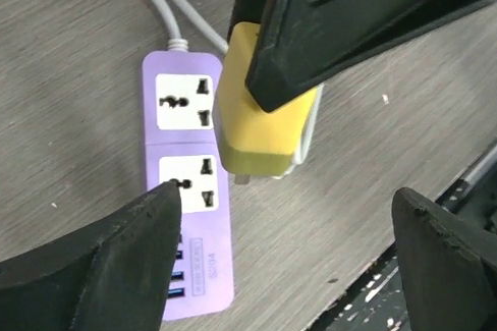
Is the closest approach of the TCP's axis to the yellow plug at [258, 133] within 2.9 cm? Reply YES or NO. YES.
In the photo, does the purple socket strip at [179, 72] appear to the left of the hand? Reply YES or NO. YES.
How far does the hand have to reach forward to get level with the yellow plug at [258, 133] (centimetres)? 1.5 cm.
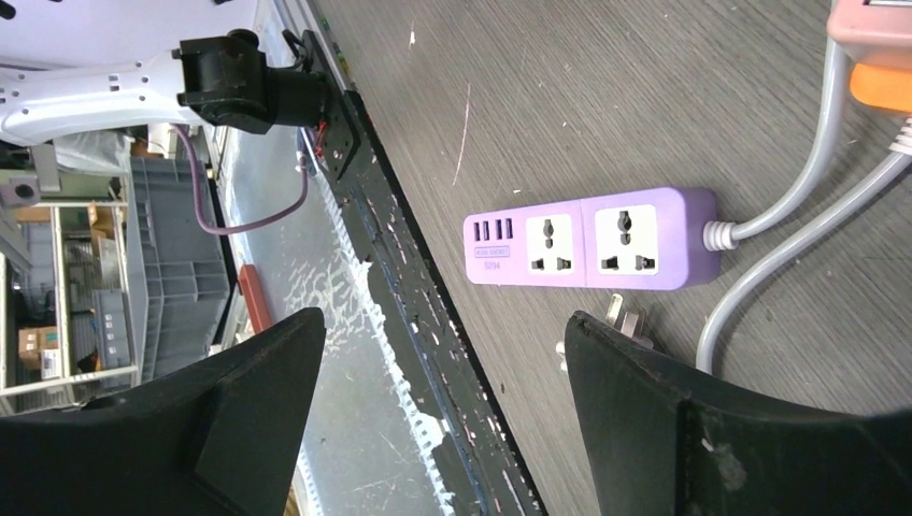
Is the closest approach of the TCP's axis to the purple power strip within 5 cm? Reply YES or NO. NO.
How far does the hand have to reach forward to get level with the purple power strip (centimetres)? 7.6 cm.
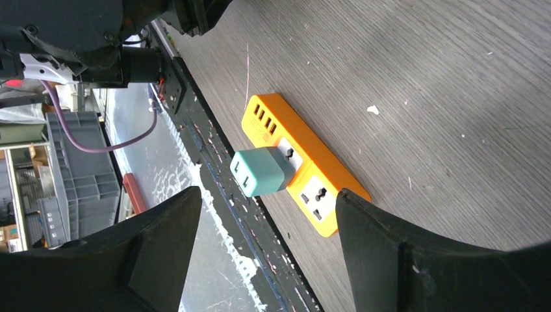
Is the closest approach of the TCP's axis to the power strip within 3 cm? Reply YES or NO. NO.
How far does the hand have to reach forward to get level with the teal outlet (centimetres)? 6.8 cm.
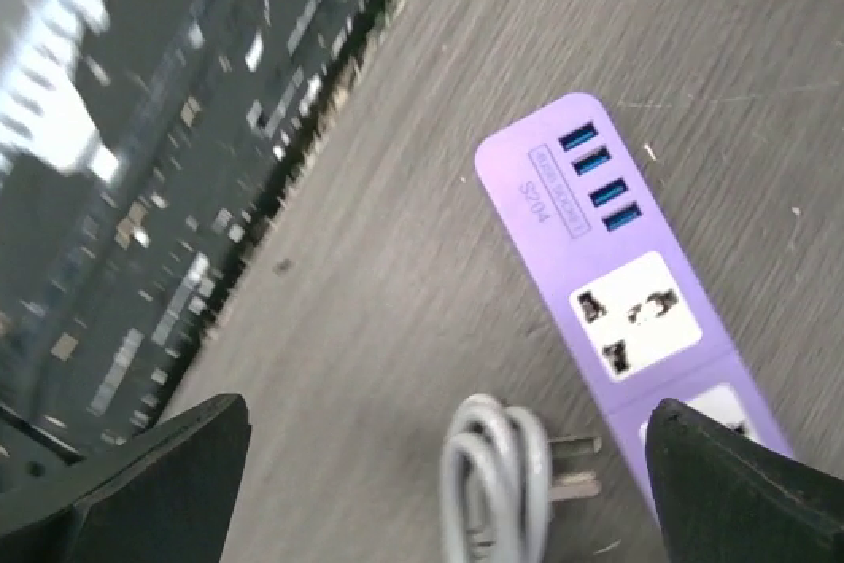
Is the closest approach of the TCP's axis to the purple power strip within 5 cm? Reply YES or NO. NO.
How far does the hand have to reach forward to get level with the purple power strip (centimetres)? 7.6 cm.
